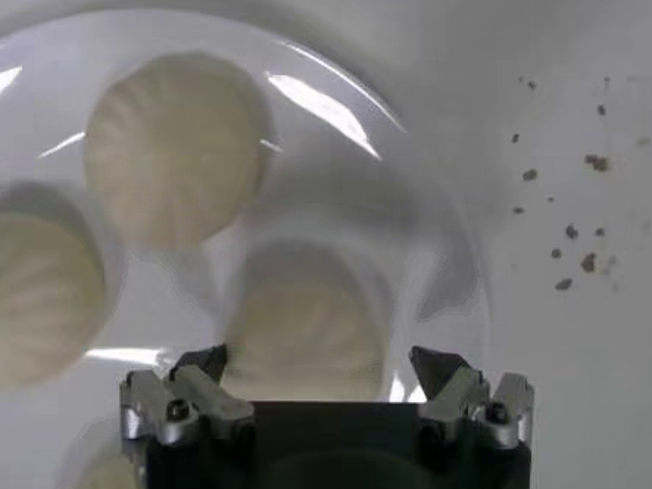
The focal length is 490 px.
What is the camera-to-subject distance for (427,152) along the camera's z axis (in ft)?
0.866

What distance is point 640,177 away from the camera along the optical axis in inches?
11.10

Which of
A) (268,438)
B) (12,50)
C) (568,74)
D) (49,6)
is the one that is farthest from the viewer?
(568,74)

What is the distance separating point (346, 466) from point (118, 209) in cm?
15.7

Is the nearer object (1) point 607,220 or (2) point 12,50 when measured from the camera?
(2) point 12,50

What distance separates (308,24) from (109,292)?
171 millimetres

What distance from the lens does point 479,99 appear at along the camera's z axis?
10.53 inches

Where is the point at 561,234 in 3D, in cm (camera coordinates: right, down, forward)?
(13.0, -0.5, 27.6)

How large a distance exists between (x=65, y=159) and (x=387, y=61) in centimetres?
17.1

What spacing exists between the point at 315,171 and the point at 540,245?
5.19 inches

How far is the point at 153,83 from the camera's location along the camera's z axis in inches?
8.68

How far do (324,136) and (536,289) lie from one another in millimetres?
144

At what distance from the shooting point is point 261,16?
0.250m

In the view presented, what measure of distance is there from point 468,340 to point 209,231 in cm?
14.3

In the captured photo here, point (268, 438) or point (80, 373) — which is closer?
point (268, 438)

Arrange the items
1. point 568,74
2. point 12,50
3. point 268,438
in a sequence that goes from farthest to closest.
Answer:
point 568,74 > point 12,50 > point 268,438

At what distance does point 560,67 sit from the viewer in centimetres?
27.3

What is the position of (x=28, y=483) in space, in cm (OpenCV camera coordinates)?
(-15.1, 12.2, 23.8)

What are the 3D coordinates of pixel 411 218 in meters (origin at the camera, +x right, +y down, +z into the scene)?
(0.043, -0.013, 0.250)

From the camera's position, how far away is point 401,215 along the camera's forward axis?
0.822ft

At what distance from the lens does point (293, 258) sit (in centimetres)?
25.2

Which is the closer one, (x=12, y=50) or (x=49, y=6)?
(x=12, y=50)

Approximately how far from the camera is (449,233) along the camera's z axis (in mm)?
249
